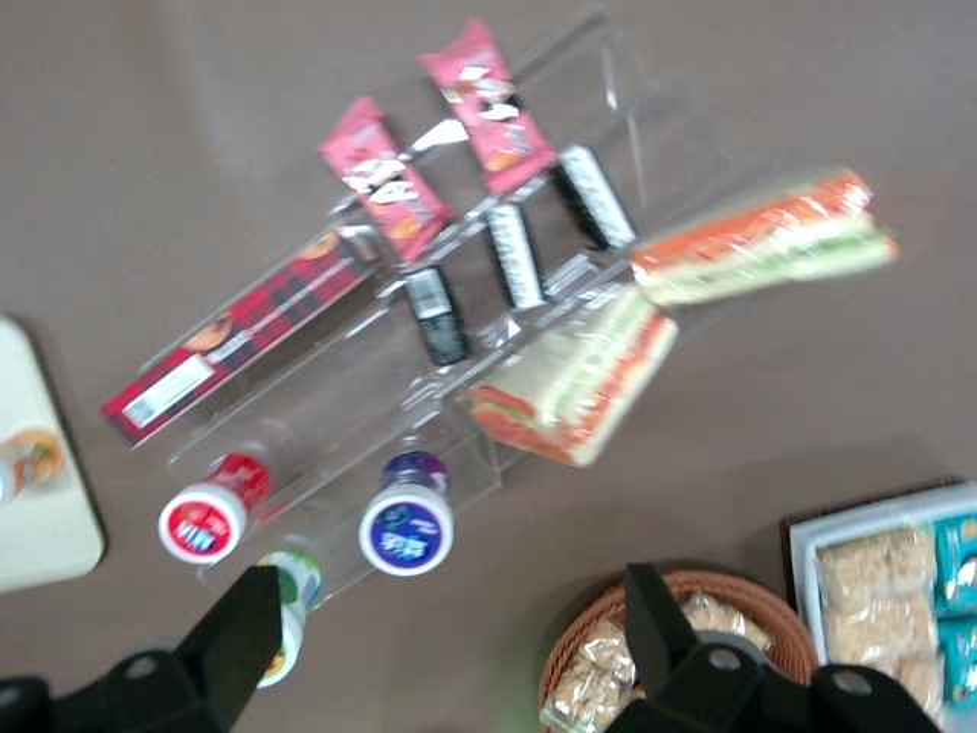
<question>To shift a digital zoom from framing the white lid at (202, 526) to framing the sandwich at (557, 397), which horizontal direction must the view pan in the image, left or right?</question>
<answer>right</answer>
<question>To keep a tool well away from the white lid at (202, 526), on which side of the sandwich at (557, 397) should it wait, left or right in the image?</question>
<answer>right</answer>
